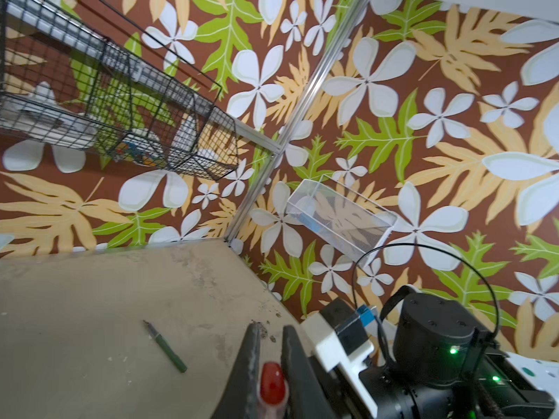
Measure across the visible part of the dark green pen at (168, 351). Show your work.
True size ≈ 12.2 cm
Edges: (143, 320), (185, 371)
Size in the image = √((185 − 143)² + (371 − 320)²) = 66 px
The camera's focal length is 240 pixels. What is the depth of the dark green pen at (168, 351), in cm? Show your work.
Depth = focal length × true size ÷ size in the image = 240 × 12.2 ÷ 66 = 44.4 cm
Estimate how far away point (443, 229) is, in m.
0.606
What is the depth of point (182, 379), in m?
0.415
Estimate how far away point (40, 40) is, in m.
0.318
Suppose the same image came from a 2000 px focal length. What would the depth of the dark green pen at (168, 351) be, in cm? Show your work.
Depth = focal length × true size ÷ size in the image = 2000 × 12.2 ÷ 66 = 369.7 cm
